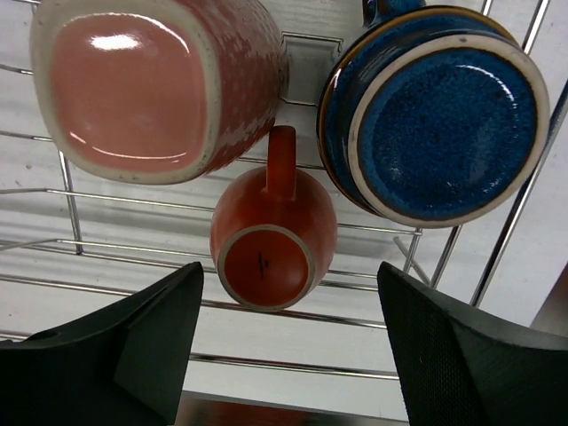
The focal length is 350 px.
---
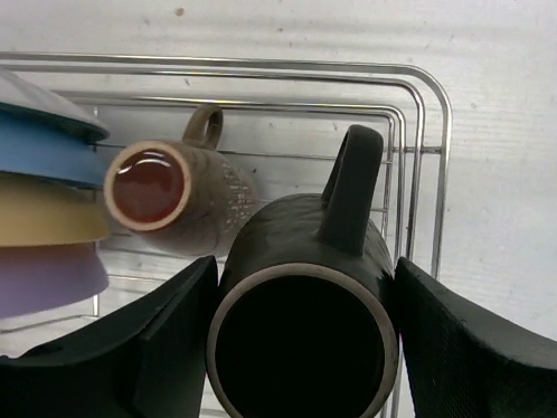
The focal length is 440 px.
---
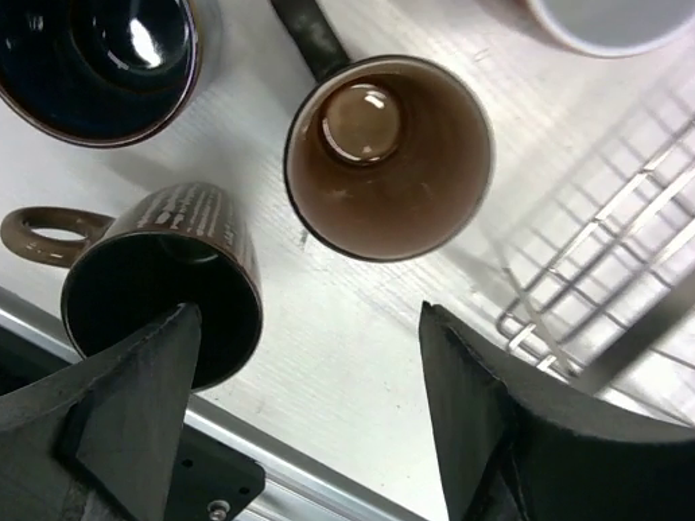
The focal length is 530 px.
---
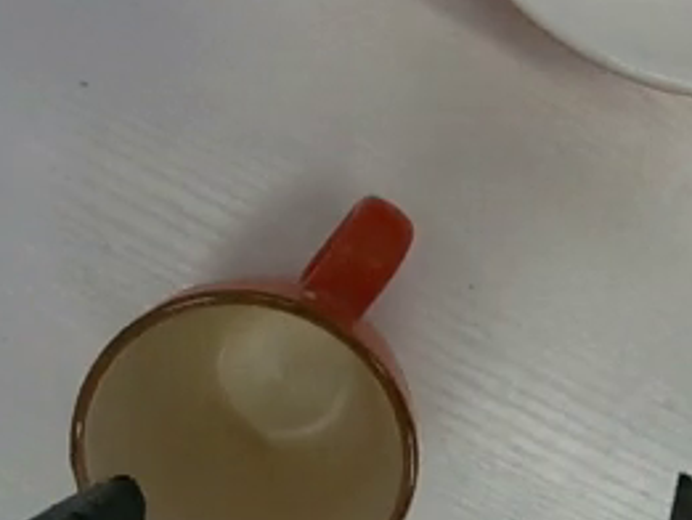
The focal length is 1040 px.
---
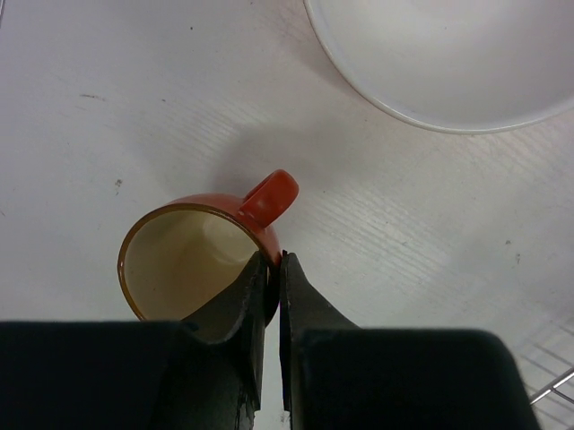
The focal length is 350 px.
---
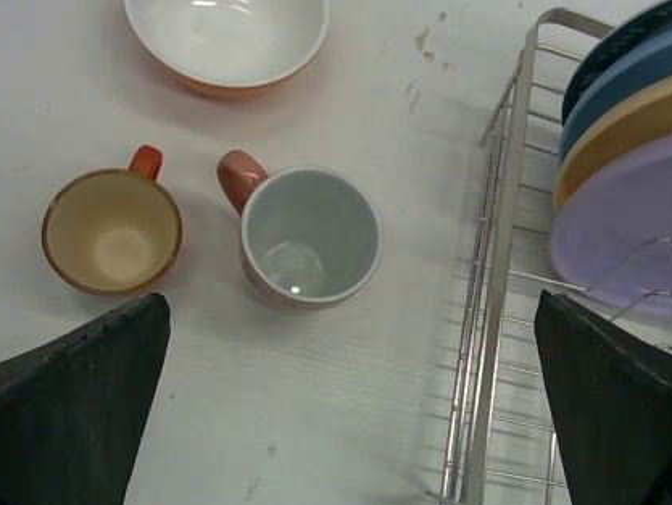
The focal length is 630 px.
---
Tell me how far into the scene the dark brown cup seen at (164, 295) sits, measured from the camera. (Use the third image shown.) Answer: 0.23 metres.
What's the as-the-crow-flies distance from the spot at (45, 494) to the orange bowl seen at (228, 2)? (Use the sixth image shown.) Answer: 0.36 metres.
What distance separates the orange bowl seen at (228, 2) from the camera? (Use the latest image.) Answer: 0.40 metres.
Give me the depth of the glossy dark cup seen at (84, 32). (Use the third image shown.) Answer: 0.20 metres.
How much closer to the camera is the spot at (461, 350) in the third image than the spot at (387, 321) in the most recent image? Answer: 0.27 metres.
